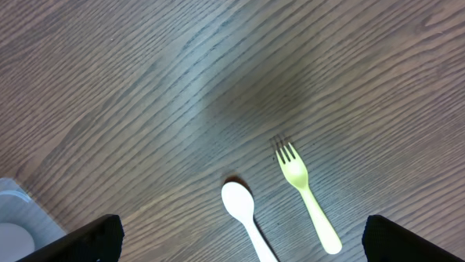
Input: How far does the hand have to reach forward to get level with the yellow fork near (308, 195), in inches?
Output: It's 6.5 in.
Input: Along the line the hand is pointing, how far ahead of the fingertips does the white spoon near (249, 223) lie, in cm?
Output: About 16.1 cm along the axis.
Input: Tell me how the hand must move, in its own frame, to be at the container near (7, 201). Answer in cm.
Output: Using the gripper's own axes, the move from the fingertips to the container near (7, 201) is 27.6 cm left, 12.4 cm down and 16.6 cm forward.
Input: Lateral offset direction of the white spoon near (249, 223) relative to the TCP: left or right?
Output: Confirmed: right.
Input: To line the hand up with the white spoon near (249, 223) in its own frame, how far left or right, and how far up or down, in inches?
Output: The in-plane displacement from the gripper axis to the white spoon near (249, 223) amounts to 0.4 in right and 5.9 in down.
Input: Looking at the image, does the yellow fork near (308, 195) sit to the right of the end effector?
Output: yes
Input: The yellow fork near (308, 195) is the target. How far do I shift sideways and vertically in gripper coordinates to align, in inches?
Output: The gripper should go 3.1 in right and 4.4 in down.
